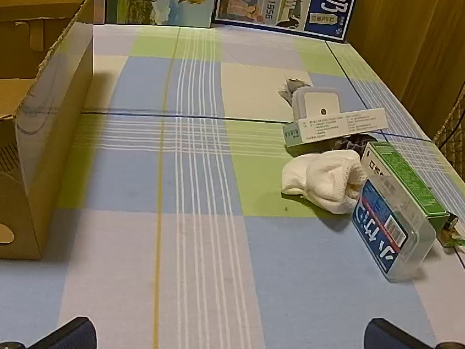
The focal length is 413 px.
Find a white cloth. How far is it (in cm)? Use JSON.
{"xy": [324, 181], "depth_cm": 36.8}
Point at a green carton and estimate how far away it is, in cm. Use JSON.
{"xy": [404, 178], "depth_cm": 33.5}
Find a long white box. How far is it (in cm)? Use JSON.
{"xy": [335, 127], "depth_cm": 44.1}
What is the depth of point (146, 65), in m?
0.579
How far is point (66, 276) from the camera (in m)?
0.297
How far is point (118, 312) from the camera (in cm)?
28.3
